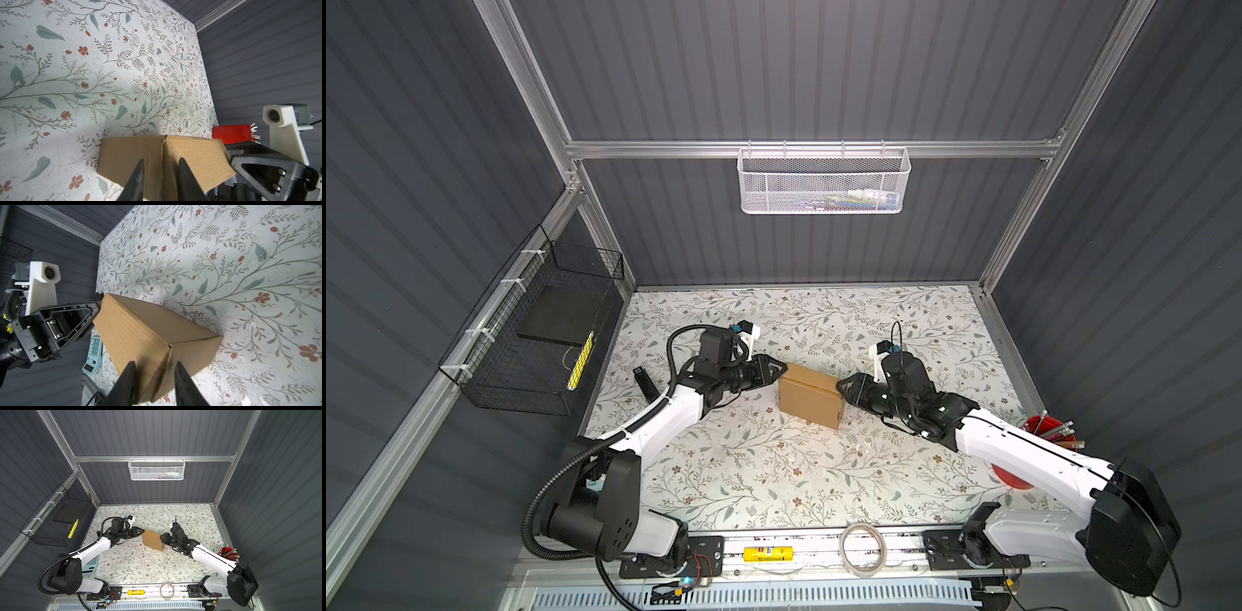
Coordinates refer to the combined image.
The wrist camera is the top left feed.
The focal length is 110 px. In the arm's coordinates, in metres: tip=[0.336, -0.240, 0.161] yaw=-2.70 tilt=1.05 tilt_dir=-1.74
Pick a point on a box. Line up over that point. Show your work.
Box: pixel (132, 156)
Going straight down, the gripper lands at: (160, 165)
Offset right in the picture ~ 0.005 m (measured parallel to the ground, though from here the point appears left of the landing spot)
Offset up in the picture ~ 0.003 m
Picture right, in the arm's axes = (cos(yaw), sin(yaw)) = (cos(-2.70), sin(-2.70)) = (-0.904, -0.427)
Picture up, in the arm's axes = (-sin(yaw), cos(yaw)) = (0.427, -0.904)
Move = offset right * picture right + offset up * picture up = 0.005 * (-0.904, -0.427) + 0.003 * (0.427, -0.904) = (-0.003, -0.005) m
Goal = tip + move = (0.336, -0.240) + (-0.003, -0.005) = (0.333, -0.245) m
Length of the move = sqrt((-0.003)**2 + (-0.005)**2) = 0.006 m
Lined up before moving (within 0.02 m)? 0.006 < 0.02, so yes
